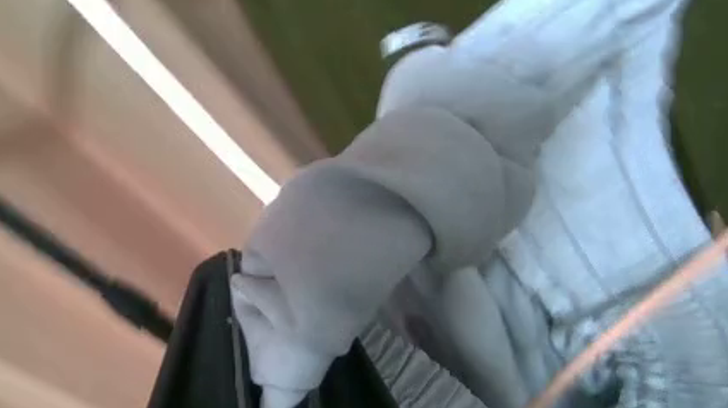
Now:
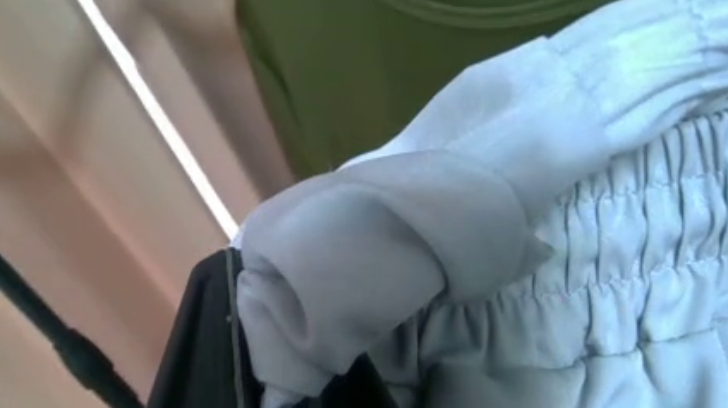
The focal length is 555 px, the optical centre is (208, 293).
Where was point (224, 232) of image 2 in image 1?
[227, 165]
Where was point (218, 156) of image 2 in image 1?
[210, 94]
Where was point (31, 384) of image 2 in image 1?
[78, 342]
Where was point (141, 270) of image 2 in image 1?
[156, 216]
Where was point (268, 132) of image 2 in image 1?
[252, 60]
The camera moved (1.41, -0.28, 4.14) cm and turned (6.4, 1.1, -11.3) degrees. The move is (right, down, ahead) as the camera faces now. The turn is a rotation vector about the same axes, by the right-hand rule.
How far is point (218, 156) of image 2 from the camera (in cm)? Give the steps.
In image 1: (210, 94)
Lens distortion: small
Without the rotation = (210, 94) rotated by (-6.4, -1.1, 11.3) degrees = (231, 164)
Disparity in x = 231 - 218 = 13 px
Pixels from centre = 231 - 208 = 23 px
Depth = (focal length · move right - pixels from centre · move ahead) / disparity = (555 · 1.41 - 23 · 4.14) / 13 = (782.55 - 95.22) / 13 = 687.33 / 13 = 52.9 cm
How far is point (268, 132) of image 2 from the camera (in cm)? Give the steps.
In image 1: (252, 60)
Lens distortion: small
Without the rotation = (252, 60) rotated by (-6.4, -1.1, 11.3) degrees = (277, 141)
Disparity in x = 277 - 268 = 9 px, too small to triangulate
Depth by eye ≈ 56.1 cm
